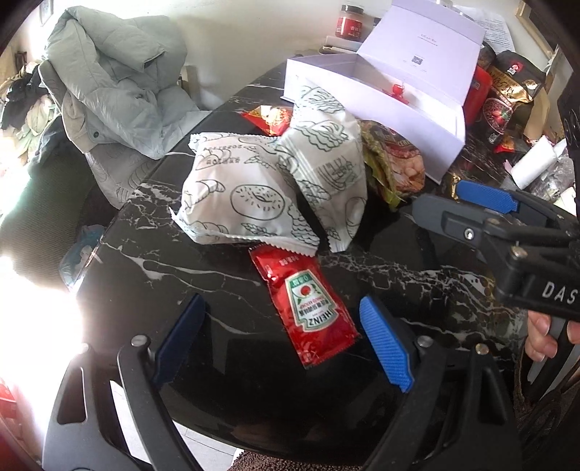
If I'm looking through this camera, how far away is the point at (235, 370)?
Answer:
10.1 centimetres
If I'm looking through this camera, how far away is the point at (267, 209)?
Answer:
11.7 centimetres
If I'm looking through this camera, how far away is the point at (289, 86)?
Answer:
23.9 centimetres
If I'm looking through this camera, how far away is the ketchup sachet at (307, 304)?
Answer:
11.6 centimetres
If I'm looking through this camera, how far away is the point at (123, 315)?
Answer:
10.7 centimetres
